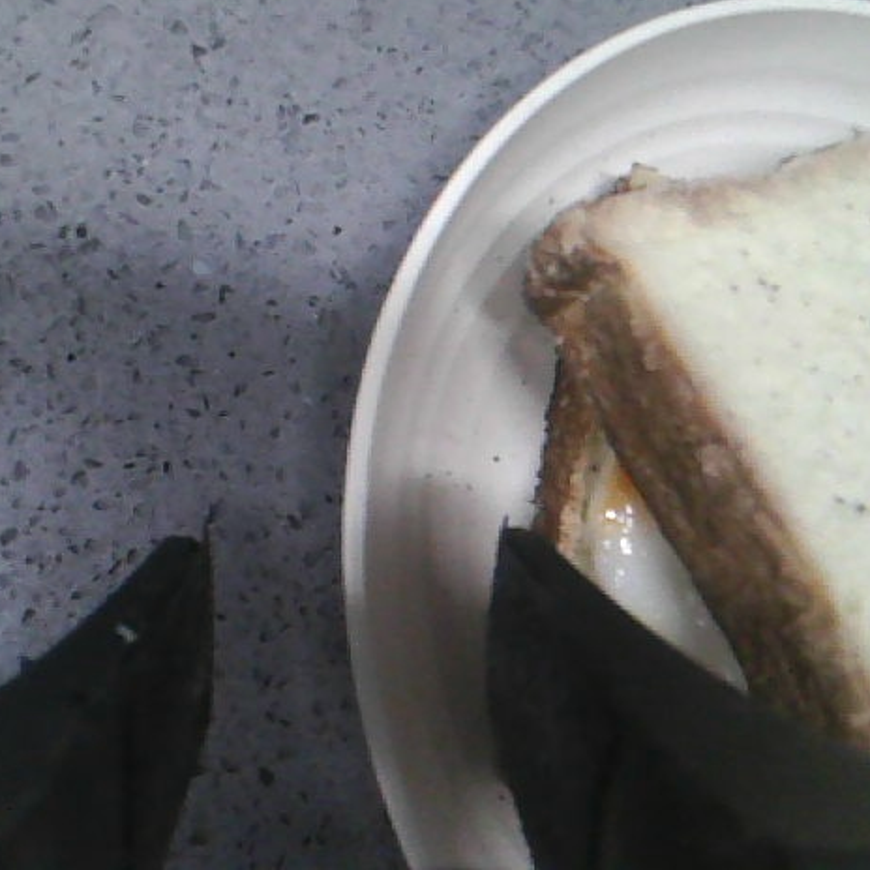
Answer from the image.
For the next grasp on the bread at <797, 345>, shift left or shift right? right
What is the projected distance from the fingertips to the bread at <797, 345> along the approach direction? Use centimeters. 2.6
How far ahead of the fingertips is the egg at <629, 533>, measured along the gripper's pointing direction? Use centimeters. 2.8
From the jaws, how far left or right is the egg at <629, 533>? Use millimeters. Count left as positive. -44
